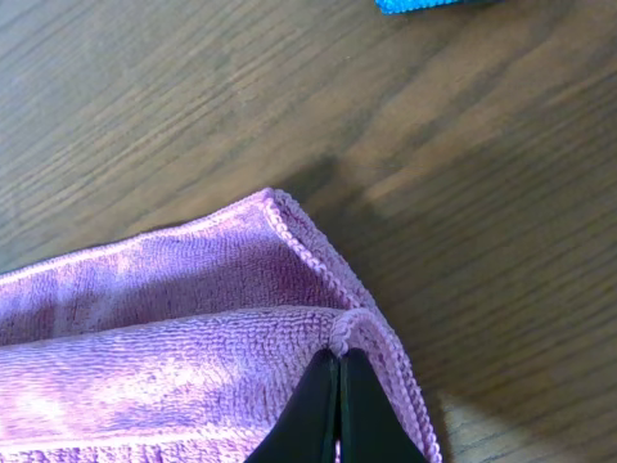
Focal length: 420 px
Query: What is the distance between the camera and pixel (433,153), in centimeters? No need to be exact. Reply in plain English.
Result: Pixel (433,153) lies at roughly 15 cm from the camera.
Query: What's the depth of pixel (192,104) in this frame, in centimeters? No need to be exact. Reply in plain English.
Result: Pixel (192,104) lies at roughly 20 cm from the camera.
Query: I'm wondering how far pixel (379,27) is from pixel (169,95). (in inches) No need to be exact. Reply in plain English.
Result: The distance separating pixel (169,95) and pixel (379,27) is roughly 4 in.
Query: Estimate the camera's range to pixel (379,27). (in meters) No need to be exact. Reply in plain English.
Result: In this image, the depth of pixel (379,27) is roughly 0.17 m.
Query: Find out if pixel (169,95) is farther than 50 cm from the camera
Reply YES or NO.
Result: NO
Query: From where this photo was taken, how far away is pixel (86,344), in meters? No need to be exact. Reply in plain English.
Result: The distance between the lens and pixel (86,344) is 0.16 m.
